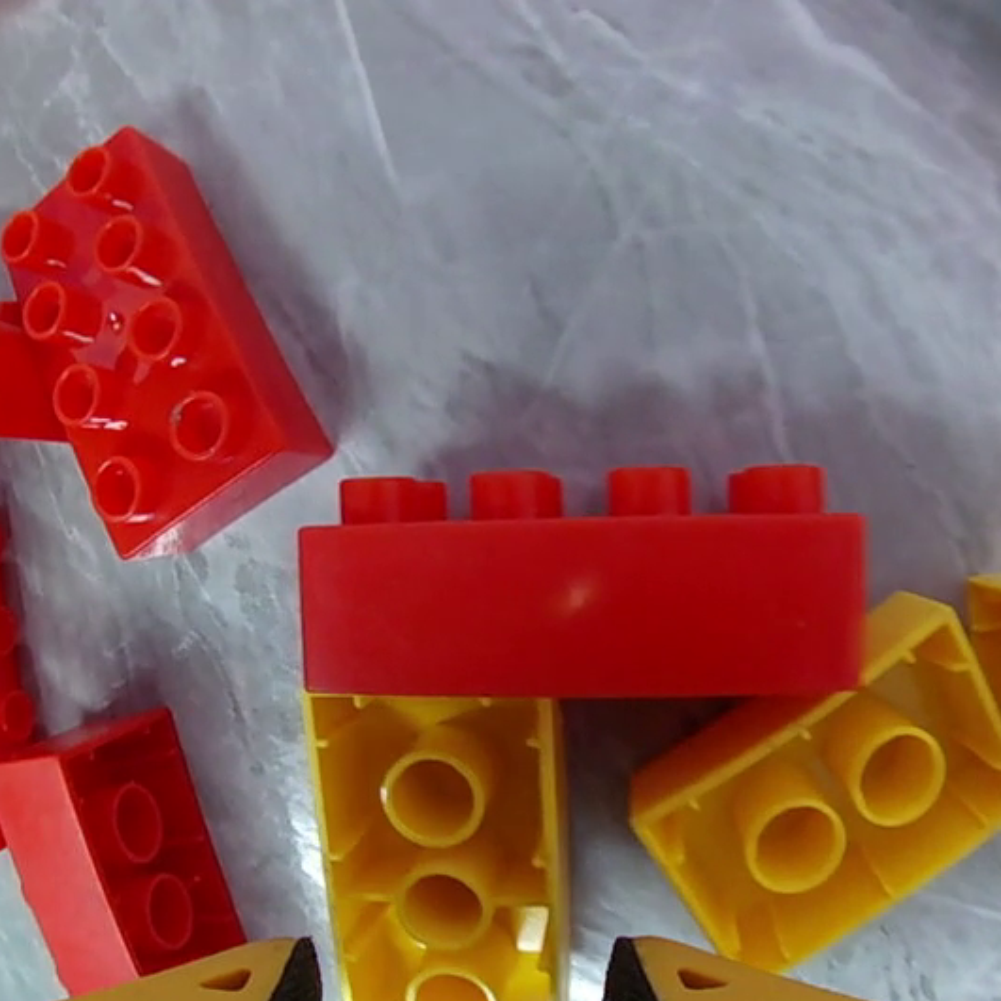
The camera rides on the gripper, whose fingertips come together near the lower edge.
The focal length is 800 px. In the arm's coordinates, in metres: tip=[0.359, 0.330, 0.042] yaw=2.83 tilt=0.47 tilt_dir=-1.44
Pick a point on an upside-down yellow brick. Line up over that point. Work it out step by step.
Upside-down yellow brick: pixel (445, 888)
Spot straight below the gripper: (491, 933)
Offset right in the picture: about -0.007 m
Offset up in the picture: about 0.005 m
Picture right, in the arm's axes = (cos(yaw), sin(yaw)) = (cos(2.83), sin(2.83)) = (-0.952, 0.307)
Picture up, in the arm's axes = (-sin(yaw), cos(yaw)) = (-0.307, -0.952)
Move = offset right * picture right + offset up * picture up = -0.007 * (-0.952, 0.307) + 0.005 * (-0.307, -0.952) = (0.005, -0.007) m
Goal = tip + move = (0.359, 0.330) + (0.005, -0.007) = (0.364, 0.323) m
Distance to move = sqrt(0.005^2 + (-0.007)^2) = 0.009 m
Lined up before moving (within 0.02 m)? 0.009 < 0.02, so yes
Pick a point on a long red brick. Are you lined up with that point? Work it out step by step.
Long red brick: pixel (583, 606)
Spot straight below the gripper: (491, 933)
Offset right in the picture: about 0.012 m
Offset up in the picture: about 0.046 m
Picture right, in the arm's axes = (cos(yaw), sin(yaw)) = (cos(2.83), sin(2.83)) = (-0.952, 0.307)
Picture up, in the arm's axes = (-sin(yaw), cos(yaw)) = (-0.307, -0.952)
Move = offset right * picture right + offset up * picture up = 0.012 * (-0.952, 0.307) + 0.046 * (-0.307, -0.952) = (-0.026, -0.040) m
Goal = tip + move = (0.359, 0.330) + (-0.026, -0.040) = (0.333, 0.290) m
Distance to move = sqrt((-0.026)^2 + (-0.040)^2) = 0.048 m
Lined up (within 0.02 m)? 0.048 >= 0.02, so no
